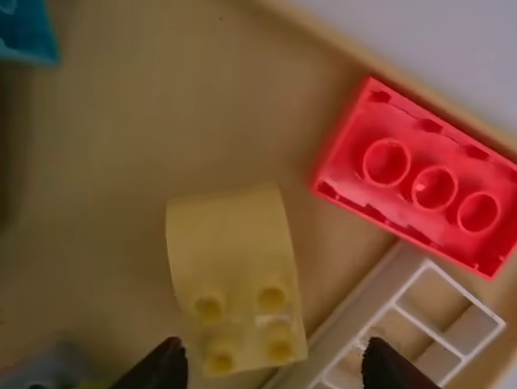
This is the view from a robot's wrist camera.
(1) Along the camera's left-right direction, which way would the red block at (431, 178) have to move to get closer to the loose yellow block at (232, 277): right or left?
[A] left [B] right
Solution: A
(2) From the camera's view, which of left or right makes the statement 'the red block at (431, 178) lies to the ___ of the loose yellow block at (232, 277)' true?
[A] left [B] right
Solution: B
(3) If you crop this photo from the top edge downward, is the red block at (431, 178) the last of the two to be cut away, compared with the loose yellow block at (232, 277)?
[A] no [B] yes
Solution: A
